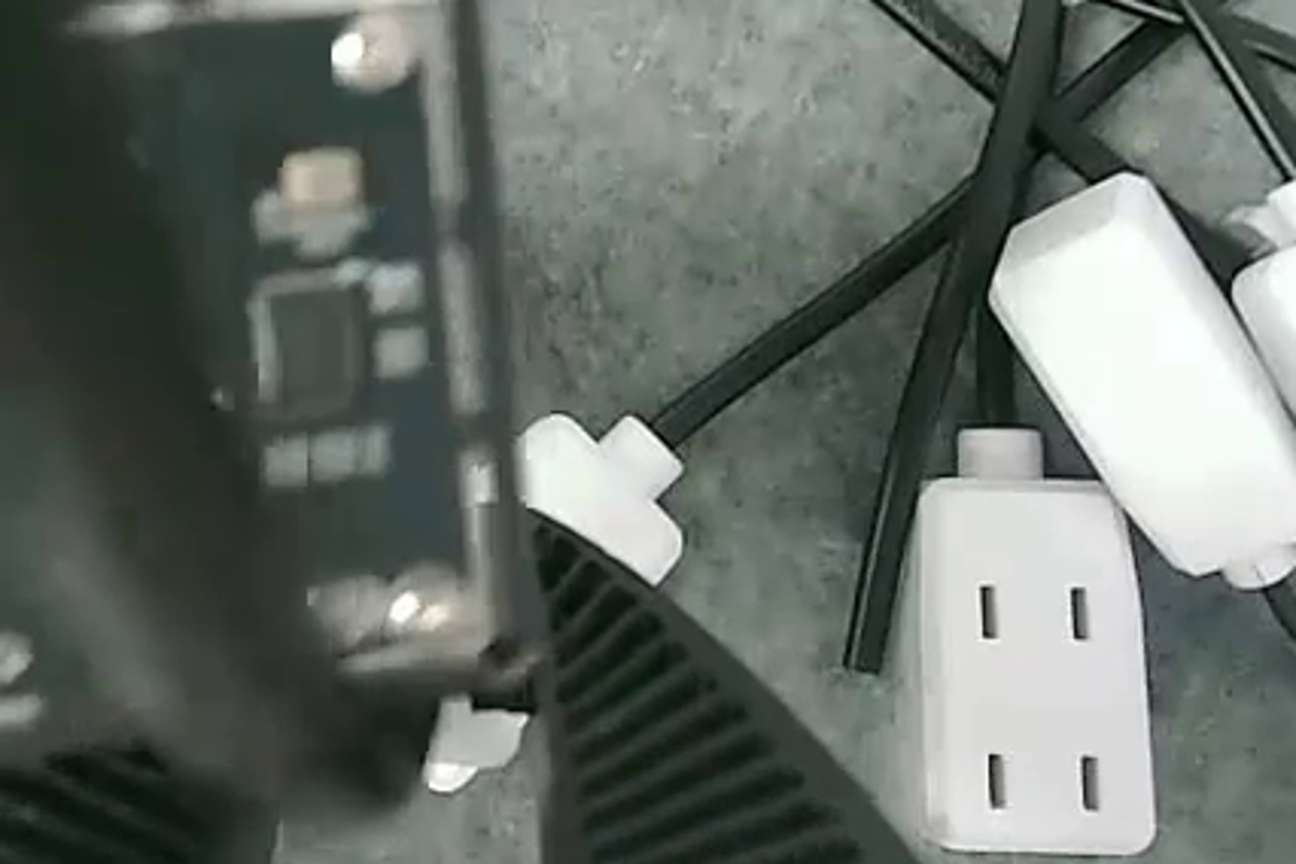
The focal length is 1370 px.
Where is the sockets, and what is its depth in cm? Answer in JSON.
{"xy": [1045, 682], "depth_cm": 18.1}
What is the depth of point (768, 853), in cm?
8.7
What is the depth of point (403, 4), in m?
0.097
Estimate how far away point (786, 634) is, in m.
0.203
